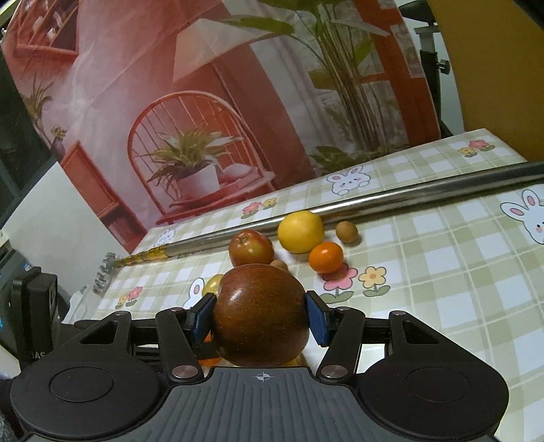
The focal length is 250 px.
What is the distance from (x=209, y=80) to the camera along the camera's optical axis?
54.6 cm

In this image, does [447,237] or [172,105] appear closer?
[447,237]

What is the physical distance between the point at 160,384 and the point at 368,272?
9.79 inches

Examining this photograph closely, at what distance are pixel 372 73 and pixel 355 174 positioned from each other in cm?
30.1

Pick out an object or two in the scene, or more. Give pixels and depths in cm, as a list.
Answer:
- dark red apple [259,314]: 10.6 cm

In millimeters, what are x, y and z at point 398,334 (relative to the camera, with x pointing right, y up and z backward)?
(46, -32, -72)

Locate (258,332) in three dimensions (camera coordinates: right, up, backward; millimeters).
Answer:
(-1, -41, -104)

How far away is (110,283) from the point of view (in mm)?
600

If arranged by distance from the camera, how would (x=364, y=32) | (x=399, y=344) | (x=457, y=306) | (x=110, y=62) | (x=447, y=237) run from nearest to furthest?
(x=399, y=344)
(x=457, y=306)
(x=447, y=237)
(x=364, y=32)
(x=110, y=62)

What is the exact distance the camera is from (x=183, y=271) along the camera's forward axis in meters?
0.446

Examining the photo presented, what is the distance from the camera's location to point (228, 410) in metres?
0.045

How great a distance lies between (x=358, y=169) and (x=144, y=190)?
2.227 feet

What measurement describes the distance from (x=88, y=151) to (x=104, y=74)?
0.941 feet

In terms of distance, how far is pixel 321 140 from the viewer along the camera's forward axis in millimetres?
618

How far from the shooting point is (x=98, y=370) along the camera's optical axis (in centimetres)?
5.0

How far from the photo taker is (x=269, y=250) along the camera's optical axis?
1.044ft

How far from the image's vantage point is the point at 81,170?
752mm

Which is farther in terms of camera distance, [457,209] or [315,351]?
[457,209]
